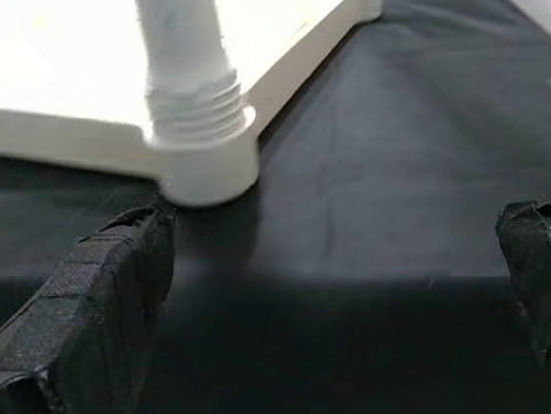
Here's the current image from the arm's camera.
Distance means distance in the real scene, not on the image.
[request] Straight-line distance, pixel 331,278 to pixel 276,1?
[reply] 36.5 centimetres
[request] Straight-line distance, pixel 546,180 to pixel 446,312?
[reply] 9.7 centimetres
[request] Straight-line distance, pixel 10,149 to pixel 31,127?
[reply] 2.2 centimetres
